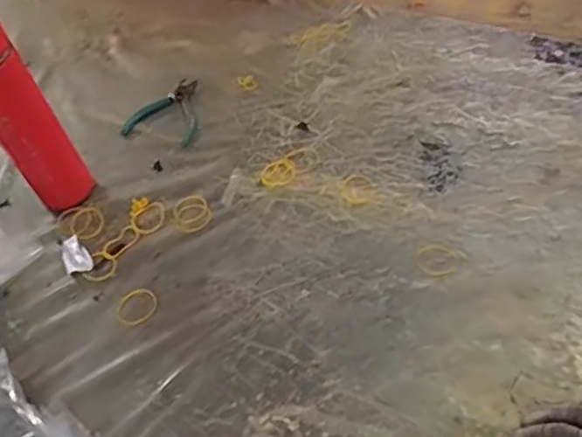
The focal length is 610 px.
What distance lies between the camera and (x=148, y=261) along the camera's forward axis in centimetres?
65.1

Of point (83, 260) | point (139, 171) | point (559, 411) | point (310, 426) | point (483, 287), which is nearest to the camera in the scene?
point (559, 411)

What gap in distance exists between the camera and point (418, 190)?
0.666 metres

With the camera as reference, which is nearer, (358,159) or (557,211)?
(557,211)

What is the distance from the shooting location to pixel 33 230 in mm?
693

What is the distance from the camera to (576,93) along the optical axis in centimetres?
73.7

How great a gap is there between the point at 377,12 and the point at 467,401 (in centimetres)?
57.2

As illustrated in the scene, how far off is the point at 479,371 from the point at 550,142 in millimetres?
300

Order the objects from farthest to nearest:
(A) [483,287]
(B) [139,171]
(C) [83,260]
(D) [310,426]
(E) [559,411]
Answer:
(B) [139,171] > (C) [83,260] > (A) [483,287] > (D) [310,426] > (E) [559,411]

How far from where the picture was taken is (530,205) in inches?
25.10

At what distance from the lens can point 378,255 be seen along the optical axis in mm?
619

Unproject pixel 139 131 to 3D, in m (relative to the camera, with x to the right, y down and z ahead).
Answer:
(-0.195, -0.112, 0.780)

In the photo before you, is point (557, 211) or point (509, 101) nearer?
point (557, 211)

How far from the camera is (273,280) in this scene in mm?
621

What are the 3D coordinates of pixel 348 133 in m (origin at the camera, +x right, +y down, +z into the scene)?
(0.069, -0.103, 0.736)

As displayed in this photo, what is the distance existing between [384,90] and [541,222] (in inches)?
10.46

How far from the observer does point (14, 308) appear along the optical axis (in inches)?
25.17

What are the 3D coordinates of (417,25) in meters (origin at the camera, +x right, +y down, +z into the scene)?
(0.181, -0.276, 0.870)

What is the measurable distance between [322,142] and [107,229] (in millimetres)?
268

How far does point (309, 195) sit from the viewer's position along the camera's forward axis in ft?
2.230

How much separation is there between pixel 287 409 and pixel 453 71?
489 millimetres

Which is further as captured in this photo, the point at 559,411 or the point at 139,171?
the point at 139,171

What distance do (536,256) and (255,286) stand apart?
28.1cm
